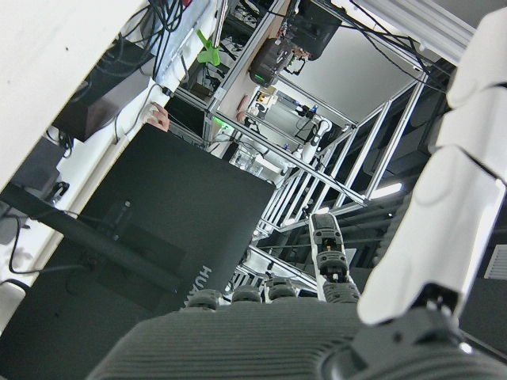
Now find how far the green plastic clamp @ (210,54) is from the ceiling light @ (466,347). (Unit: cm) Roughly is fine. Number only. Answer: 120
